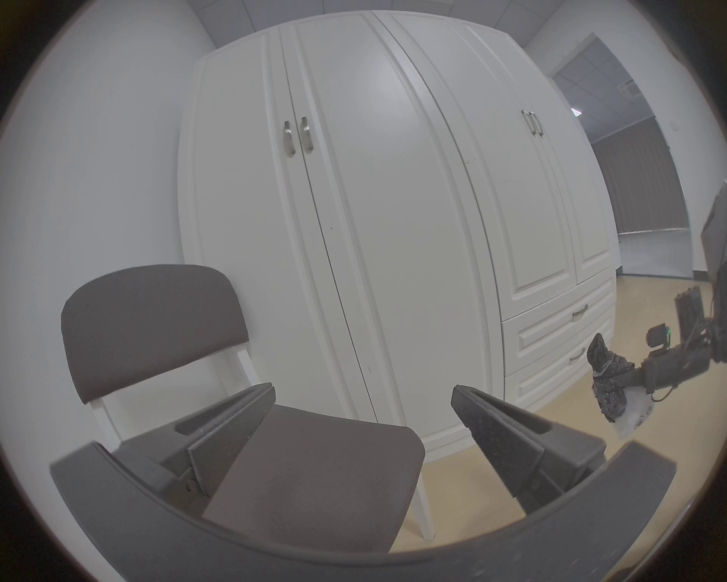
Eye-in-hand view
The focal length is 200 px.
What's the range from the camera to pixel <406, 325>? Seen from the camera, pixel <406, 325> lies at a depth of 0.456 meters.
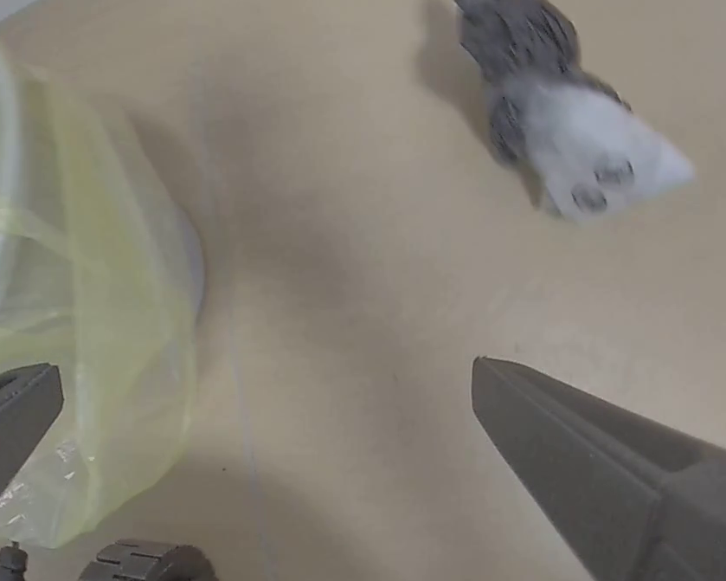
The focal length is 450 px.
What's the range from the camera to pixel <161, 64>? Seen from the camera, pixel <161, 64> lies at a depth of 0.407 meters.
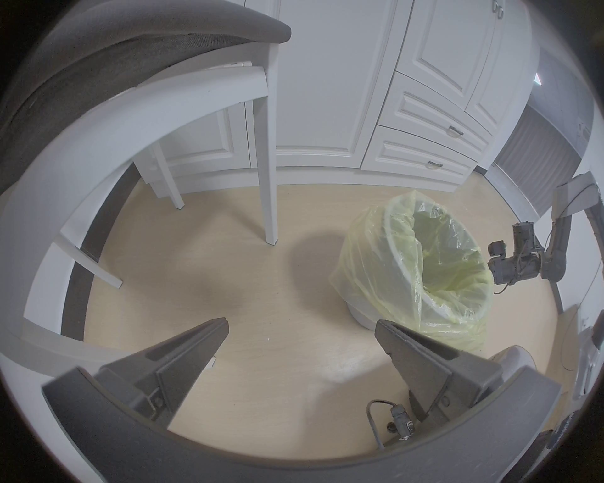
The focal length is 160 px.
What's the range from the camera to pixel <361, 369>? Seen from the camera, pixel <361, 369> lies at a depth of 0.289 meters.
